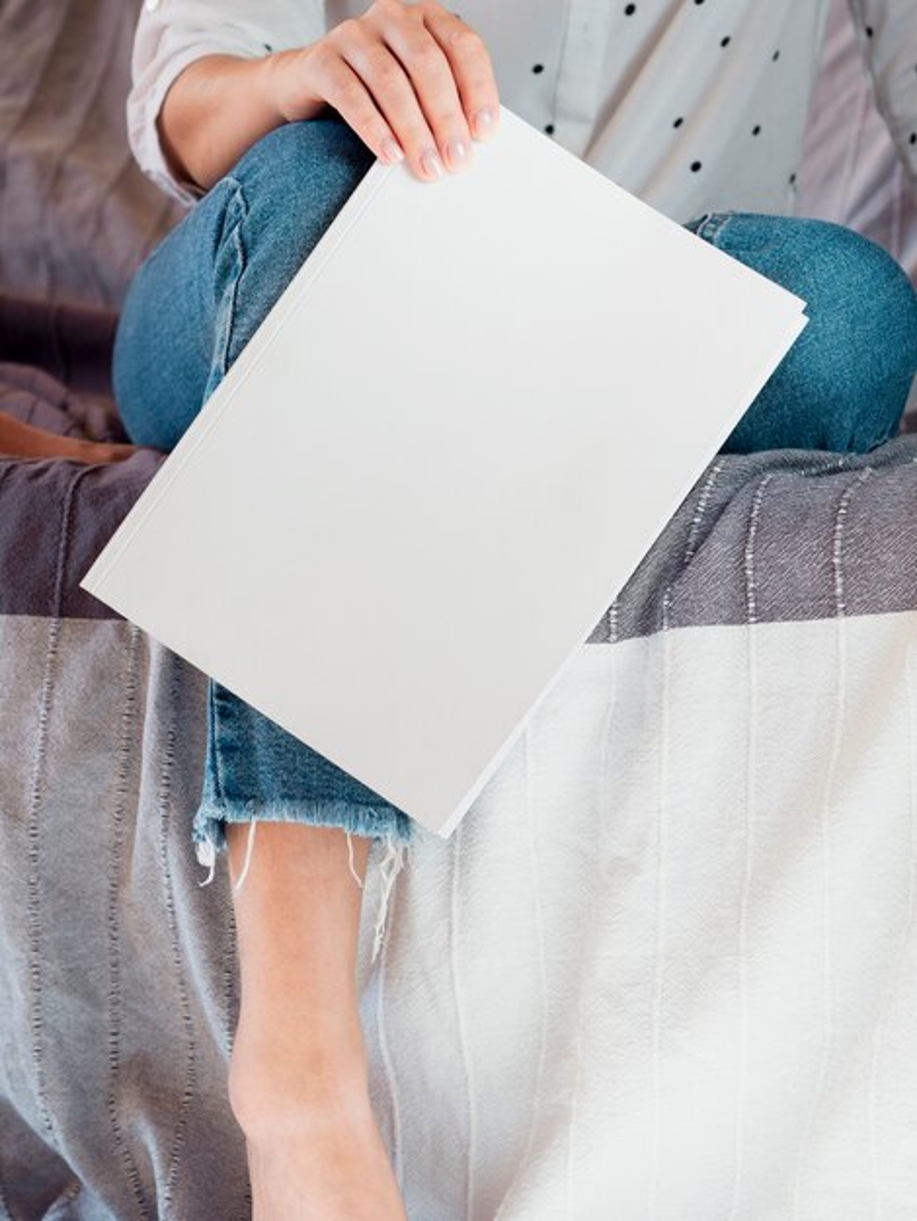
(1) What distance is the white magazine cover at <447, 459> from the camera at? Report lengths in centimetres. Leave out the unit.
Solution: 96.9
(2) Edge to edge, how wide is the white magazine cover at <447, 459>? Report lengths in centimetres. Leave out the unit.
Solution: 20.3
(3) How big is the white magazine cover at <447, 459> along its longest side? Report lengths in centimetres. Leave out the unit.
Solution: 29.0
